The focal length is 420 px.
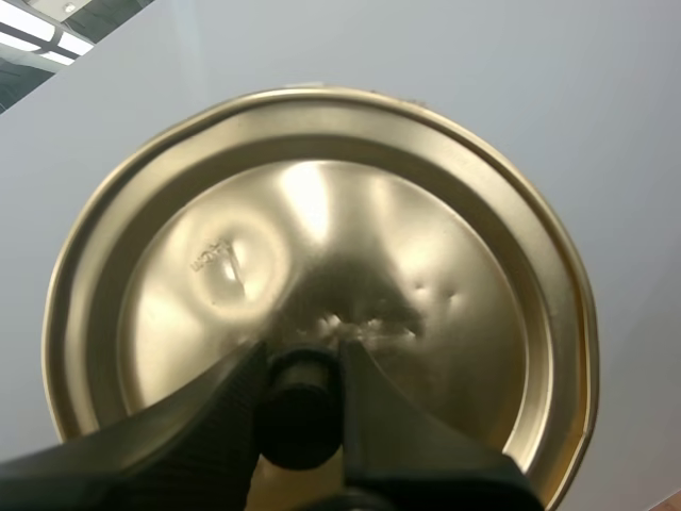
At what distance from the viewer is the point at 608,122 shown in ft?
1.199

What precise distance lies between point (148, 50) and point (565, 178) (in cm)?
38.4

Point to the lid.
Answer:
(319, 245)

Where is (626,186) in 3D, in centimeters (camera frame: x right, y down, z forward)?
(26.4, -6.4, 39.0)

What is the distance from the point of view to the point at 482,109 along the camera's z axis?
34.7 cm

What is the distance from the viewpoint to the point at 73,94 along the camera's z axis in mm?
359

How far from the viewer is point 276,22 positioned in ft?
1.104

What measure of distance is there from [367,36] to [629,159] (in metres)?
0.265

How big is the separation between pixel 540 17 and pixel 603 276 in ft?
0.838

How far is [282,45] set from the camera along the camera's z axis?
34.0 centimetres

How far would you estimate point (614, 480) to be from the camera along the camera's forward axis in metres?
0.522

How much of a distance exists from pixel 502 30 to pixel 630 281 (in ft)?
0.941

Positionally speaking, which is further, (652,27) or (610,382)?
(610,382)

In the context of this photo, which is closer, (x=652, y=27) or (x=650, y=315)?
(x=652, y=27)

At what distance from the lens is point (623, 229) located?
15.94 inches

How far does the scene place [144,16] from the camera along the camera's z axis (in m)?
0.346

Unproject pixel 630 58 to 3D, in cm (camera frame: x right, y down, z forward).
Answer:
(24.1, -16.8, 35.0)
